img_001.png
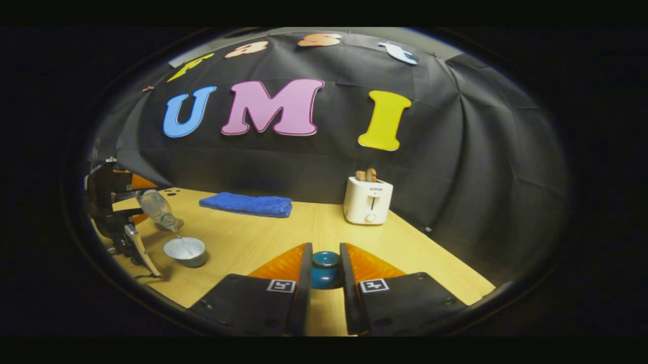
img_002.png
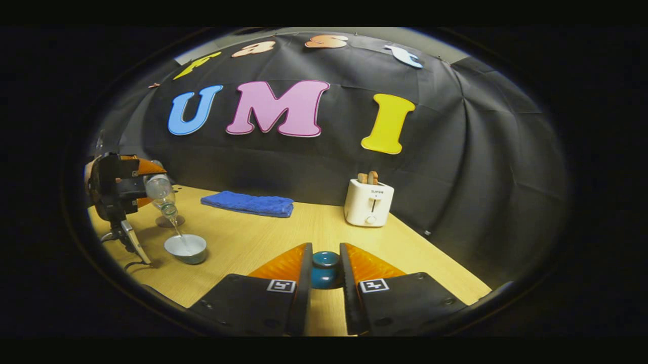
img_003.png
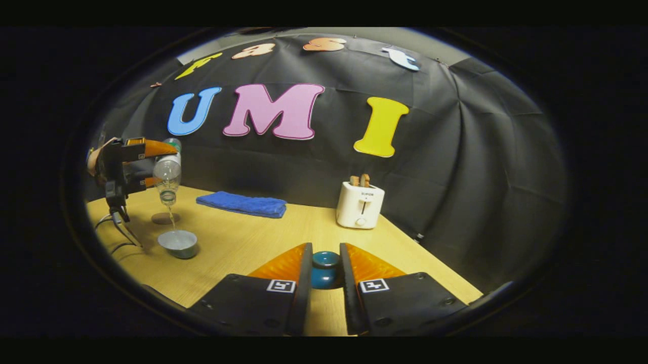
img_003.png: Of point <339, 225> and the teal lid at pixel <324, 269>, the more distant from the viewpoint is point <339, 225>.
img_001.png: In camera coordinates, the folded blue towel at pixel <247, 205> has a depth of 0.531 meters.
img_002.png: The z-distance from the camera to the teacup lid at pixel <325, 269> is 0.114 meters.
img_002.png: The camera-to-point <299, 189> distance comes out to 0.674 meters.
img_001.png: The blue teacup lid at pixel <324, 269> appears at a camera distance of 0.114 meters.
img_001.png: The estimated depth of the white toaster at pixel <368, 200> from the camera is 0.452 meters.
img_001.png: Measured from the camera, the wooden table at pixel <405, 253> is 0.309 meters away.
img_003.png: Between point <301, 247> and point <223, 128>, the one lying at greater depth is point <223, 128>.
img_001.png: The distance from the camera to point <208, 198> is 0.523 meters.
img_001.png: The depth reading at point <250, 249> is 0.295 meters.
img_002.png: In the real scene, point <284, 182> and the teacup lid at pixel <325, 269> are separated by 0.577 meters, point to point.
